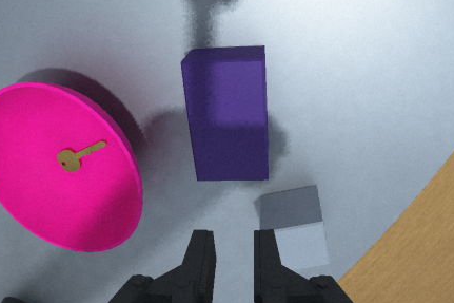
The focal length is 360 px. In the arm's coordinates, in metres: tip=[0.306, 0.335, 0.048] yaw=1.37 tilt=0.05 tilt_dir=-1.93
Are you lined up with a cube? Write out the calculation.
Cube: pixel (296, 227)
Where the gripper would land: (248, 134)
Gap right in the image ~ 0.032 m
Gap up in the image ~ -0.067 m
Image right, in the arm's axes = (cos(yaw), sin(yaw)) = (cos(1.37), sin(1.37)) = (0.199, 0.980)
Image up, in the arm's axes = (-sin(yaw), cos(yaw)) = (-0.980, 0.199)
Move = gap right * image right + gap up * image up = 0.032 * (0.199, 0.980) + (-0.067) * (-0.980, 0.199) = (0.072, 0.018) m
Goal = tip + move = (0.306, 0.335) + (0.072, 0.018) = (0.378, 0.353) m
Length of the move = sqrt(0.072**2 + 0.018**2) = 0.074 m
Lined up (within 0.02 m)? 0.074 >= 0.02, so no
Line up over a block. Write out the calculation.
Block: pixel (228, 112)
Where the gripper would land: (248, 134)
Gap right in the image ~ -0.011 m
Gap up in the image ~ 0.015 m
Image right, in the arm's axes = (cos(yaw), sin(yaw)) = (cos(1.37), sin(1.37)) = (0.199, 0.980)
Image up, in the arm's axes = (-sin(yaw), cos(yaw)) = (-0.980, 0.199)
Move = gap right * image right + gap up * image up = -0.011 * (0.199, 0.980) + 0.015 * (-0.980, 0.199) = (-0.017, -0.008) m
Goal = tip + move = (0.306, 0.335) + (-0.017, -0.008) = (0.289, 0.327) m
Length of the move = sqrt((-0.017)**2 + (-0.008)**2) = 0.019 m
Lined up before moving (within 0.02 m)? 0.019 < 0.02, so yes
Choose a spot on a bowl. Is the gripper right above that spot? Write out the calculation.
Bowl: pixel (38, 176)
Where the gripper would land: (248, 134)
Gap right in the image ~ -0.188 m
Gap up in the image ~ -0.054 m
Image right, in the arm's axes = (cos(yaw), sin(yaw)) = (cos(1.37), sin(1.37)) = (0.199, 0.980)
Image up, in the arm's axes = (-sin(yaw), cos(yaw)) = (-0.980, 0.199)
Move = gap right * image right + gap up * image up = -0.188 * (0.199, 0.980) + (-0.054) * (-0.980, 0.199) = (0.016, -0.195) m
Goal = tip + move = (0.306, 0.335) + (0.016, -0.195) = (0.322, 0.140) m
Length of the move = sqrt(0.016**2 + (-0.195)**2) = 0.196 m
Lined up (within 0.02 m)? 0.196 >= 0.02, so no
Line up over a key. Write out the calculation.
Key: pixel (74, 158)
Where the gripper would land: (248, 134)
Gap right in the image ~ -0.145 m
Gap up in the image ~ -0.037 m
Image right, in the arm's axes = (cos(yaw), sin(yaw)) = (cos(1.37), sin(1.37)) = (0.199, 0.980)
Image up, in the arm's axes = (-sin(yaw), cos(yaw)) = (-0.980, 0.199)
Move = gap right * image right + gap up * image up = -0.145 * (0.199, 0.980) + (-0.037) * (-0.980, 0.199) = (0.007, -0.149) m
Goal = tip + move = (0.306, 0.335) + (0.007, -0.149) = (0.313, 0.186) m
Length of the move = sqrt(0.007**2 + (-0.149)**2) = 0.149 m
Lined up before moving (within 0.02 m)? 0.149 >= 0.02, so no
